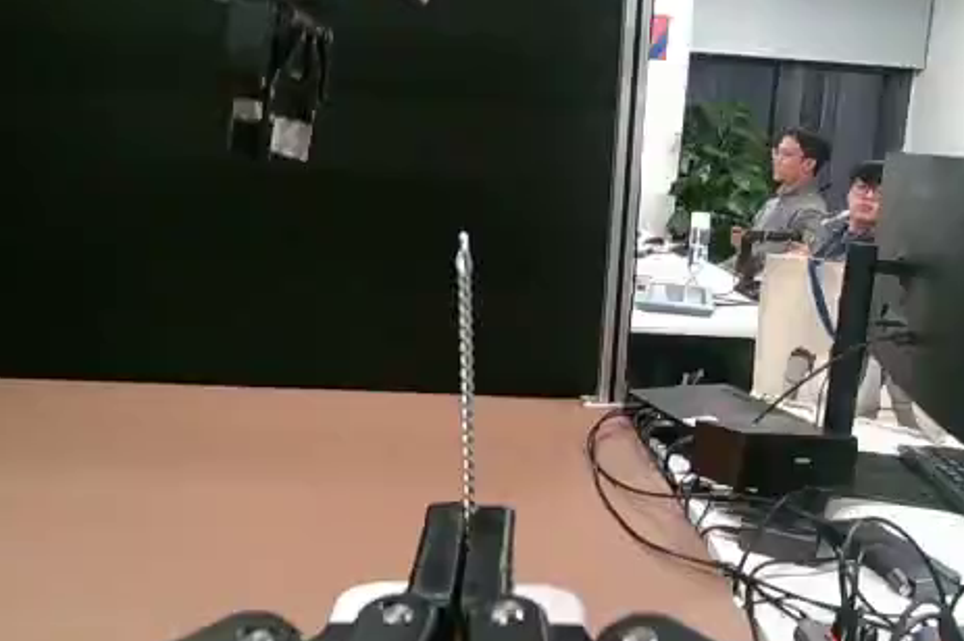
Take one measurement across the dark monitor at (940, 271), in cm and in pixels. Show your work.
Real size: about 31.0 cm
Edge pixels: (922, 406), (957, 158)
Size in pixels = sqrt((957 - 922)^2 + (406 - 158)^2) = 250 px
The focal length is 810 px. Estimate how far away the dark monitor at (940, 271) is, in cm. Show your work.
Depth = focal length * real size / size in pixels = 810 * 31.0 / 250 = 100.4 cm
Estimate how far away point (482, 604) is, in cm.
11.3
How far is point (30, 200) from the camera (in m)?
1.26
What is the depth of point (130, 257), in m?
1.28
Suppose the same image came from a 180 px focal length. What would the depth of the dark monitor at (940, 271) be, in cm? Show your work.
Depth = focal length * real size / size in pixels = 180 * 31.0 / 250 = 22.3 cm
